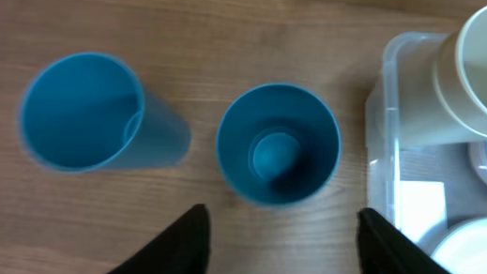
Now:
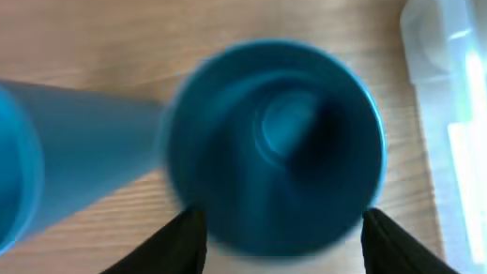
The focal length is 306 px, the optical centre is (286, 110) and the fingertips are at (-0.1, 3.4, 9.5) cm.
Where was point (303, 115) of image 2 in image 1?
[286, 151]
